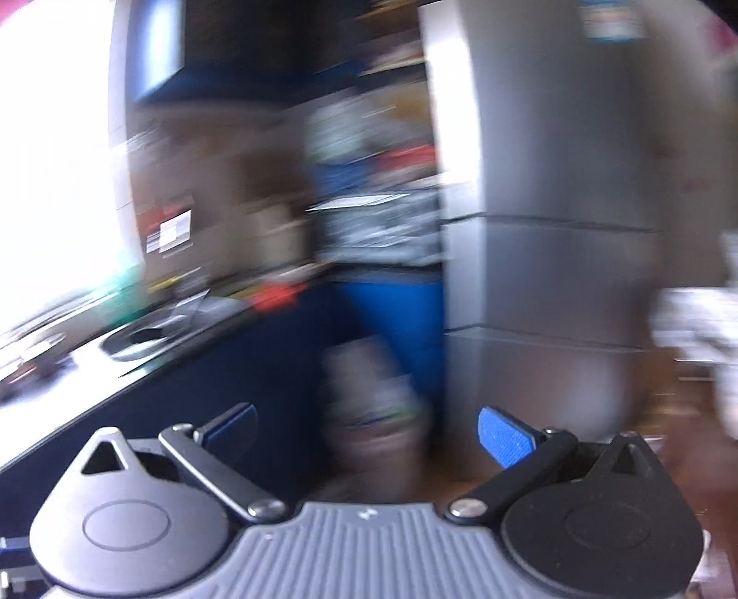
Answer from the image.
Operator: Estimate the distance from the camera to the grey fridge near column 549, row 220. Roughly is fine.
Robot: 32 inches
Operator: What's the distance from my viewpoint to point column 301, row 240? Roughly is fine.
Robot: 60 inches
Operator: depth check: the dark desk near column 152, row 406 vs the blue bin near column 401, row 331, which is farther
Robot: the blue bin
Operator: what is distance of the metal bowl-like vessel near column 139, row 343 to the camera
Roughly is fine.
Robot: 34 inches
